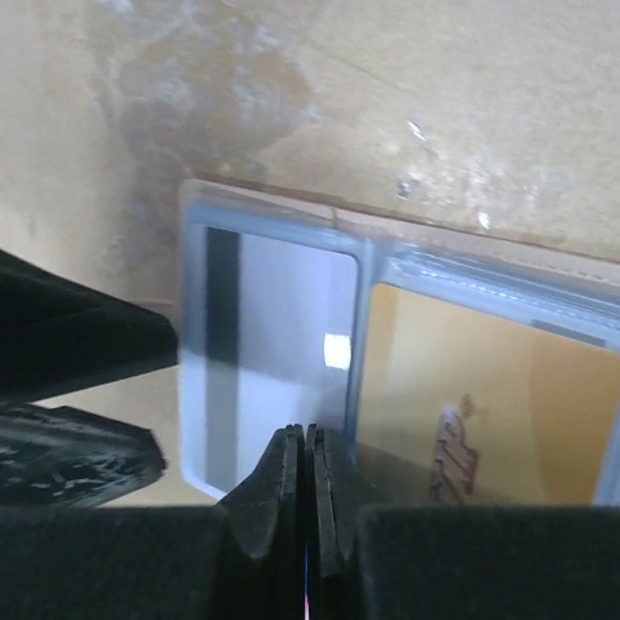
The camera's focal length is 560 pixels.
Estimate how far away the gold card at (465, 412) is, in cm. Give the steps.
Physical span ≈ 5.3 cm
Edge pixels: (363, 384), (604, 451)
Span in the image = √((604 − 363)² + (451 − 384)²) = 250 px
Depth = focal length × physical span ÷ span in the image = 560 × 5.3 ÷ 250 = 11.9 cm
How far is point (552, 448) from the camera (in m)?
0.102
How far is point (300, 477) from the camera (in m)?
0.107
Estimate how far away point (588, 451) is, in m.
0.098
